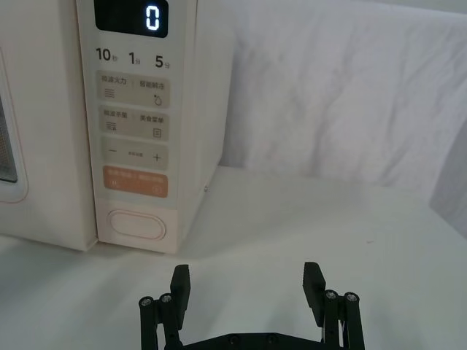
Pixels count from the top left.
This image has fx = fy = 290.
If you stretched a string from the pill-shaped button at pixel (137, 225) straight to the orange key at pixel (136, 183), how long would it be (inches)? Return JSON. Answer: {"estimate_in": 1.8}
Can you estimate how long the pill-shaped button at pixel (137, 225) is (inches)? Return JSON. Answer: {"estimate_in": 2.1}
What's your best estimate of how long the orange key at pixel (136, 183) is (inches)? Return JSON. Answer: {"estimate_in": 2.3}
